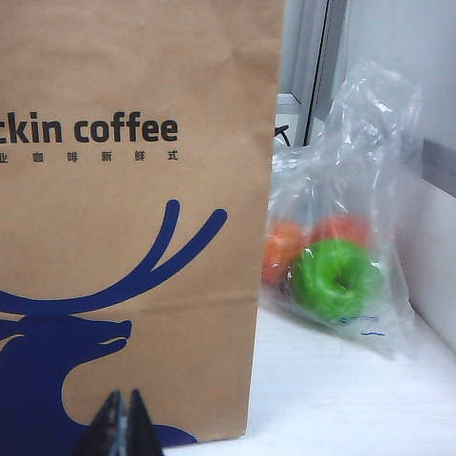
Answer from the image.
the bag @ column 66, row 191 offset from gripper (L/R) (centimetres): left 4.5
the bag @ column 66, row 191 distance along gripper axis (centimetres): 13.3
